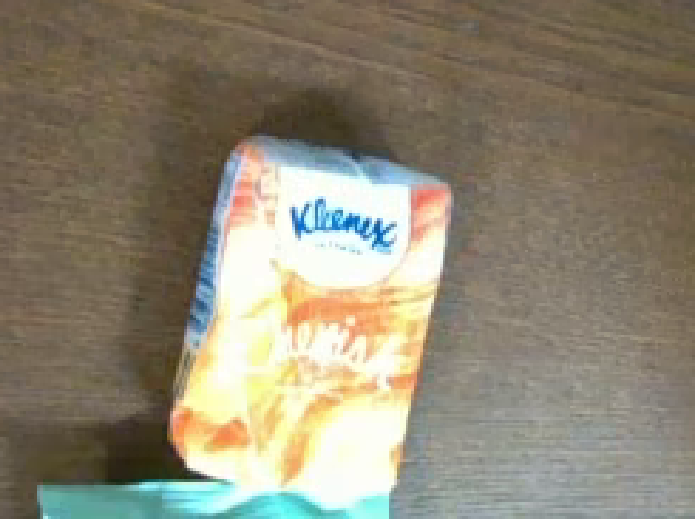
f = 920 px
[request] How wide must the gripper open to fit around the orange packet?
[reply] 5.2 cm
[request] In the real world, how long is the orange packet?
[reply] 7.8 cm
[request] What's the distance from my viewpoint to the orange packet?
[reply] 20.8 cm
